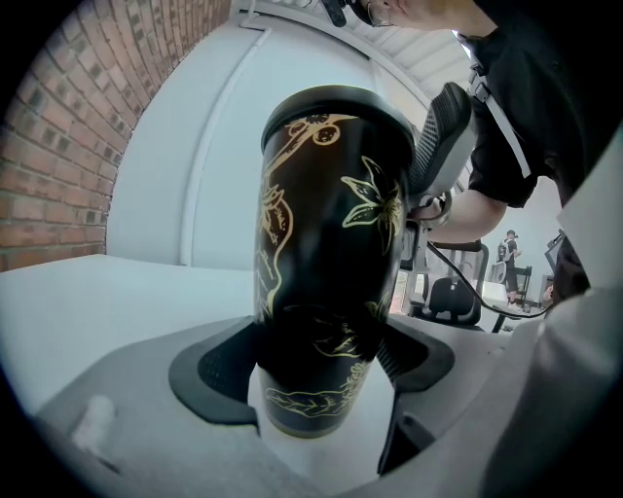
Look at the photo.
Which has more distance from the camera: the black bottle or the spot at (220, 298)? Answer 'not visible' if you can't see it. spot at (220, 298)
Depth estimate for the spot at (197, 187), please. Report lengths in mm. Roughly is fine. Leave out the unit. 428
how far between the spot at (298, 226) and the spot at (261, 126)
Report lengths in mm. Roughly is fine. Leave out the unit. 697
